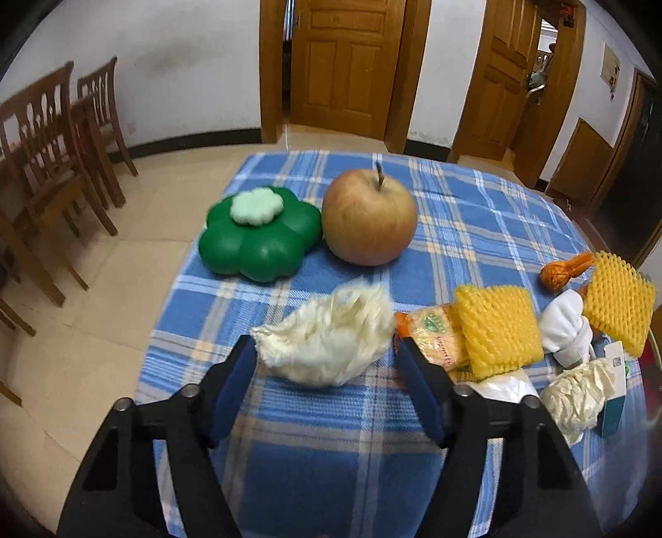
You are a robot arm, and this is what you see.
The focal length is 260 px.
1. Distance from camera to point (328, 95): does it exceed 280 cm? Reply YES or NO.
NO
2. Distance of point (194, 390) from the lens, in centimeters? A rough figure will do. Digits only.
7
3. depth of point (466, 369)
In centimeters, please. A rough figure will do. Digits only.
12
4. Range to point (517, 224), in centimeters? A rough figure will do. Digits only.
24
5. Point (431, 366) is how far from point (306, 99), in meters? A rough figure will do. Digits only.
2.09
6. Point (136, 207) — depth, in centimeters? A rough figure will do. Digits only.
113
